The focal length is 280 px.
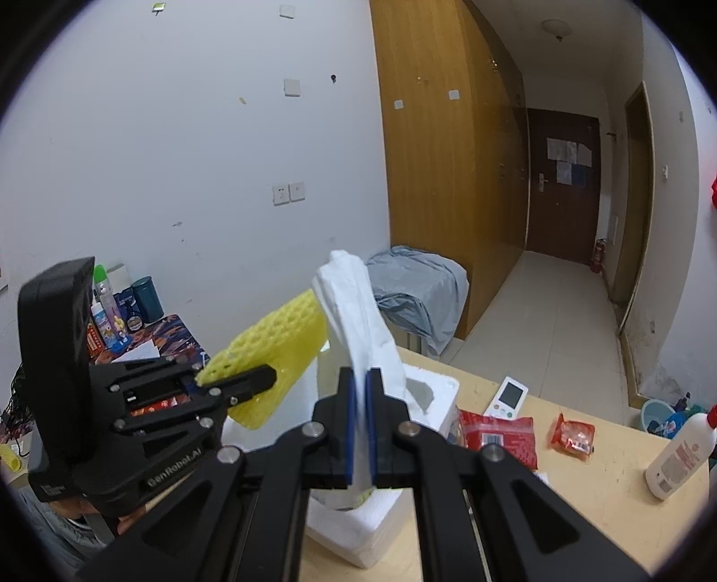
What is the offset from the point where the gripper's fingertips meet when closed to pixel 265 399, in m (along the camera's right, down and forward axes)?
(-0.069, 0.032, 0.053)

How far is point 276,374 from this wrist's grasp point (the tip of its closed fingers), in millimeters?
77

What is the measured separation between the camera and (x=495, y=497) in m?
0.049

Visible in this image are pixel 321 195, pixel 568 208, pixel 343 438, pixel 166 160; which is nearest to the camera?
pixel 343 438

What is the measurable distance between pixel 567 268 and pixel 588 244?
57.6 cm

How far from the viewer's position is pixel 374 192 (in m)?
1.581

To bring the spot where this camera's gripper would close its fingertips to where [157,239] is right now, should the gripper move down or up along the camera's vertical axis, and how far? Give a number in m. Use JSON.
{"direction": "up", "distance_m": 0.271}

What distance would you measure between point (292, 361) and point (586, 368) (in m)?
1.947

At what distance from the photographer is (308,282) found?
1.388m

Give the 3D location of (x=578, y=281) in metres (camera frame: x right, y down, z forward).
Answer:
(2.492, -0.262, 2.380)

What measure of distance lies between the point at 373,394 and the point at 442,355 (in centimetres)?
166.1

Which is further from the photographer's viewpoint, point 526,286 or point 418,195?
point 526,286

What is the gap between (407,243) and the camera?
1.768m

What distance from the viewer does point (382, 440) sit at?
7.8cm

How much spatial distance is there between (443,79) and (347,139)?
0.673m

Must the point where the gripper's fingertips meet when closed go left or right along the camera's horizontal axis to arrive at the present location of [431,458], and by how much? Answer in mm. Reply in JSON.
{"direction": "right", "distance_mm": 19}

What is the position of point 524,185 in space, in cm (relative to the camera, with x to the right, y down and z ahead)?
(198.7, -143.6, 264.4)

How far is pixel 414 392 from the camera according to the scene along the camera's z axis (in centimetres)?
24.8

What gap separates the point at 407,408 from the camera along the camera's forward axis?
0.306 feet

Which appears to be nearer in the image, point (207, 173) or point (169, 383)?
point (169, 383)

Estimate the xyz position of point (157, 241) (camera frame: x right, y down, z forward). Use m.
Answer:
(-0.723, -0.225, 0.771)

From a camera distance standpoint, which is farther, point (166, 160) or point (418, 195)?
point (418, 195)

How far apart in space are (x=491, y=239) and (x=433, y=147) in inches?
30.89

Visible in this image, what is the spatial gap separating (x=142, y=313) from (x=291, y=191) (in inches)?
32.42

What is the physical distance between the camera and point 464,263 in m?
1.548

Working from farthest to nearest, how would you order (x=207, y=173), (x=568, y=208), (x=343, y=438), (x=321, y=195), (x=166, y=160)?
1. (x=568, y=208)
2. (x=321, y=195)
3. (x=207, y=173)
4. (x=166, y=160)
5. (x=343, y=438)

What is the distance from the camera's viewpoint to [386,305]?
54.16 inches
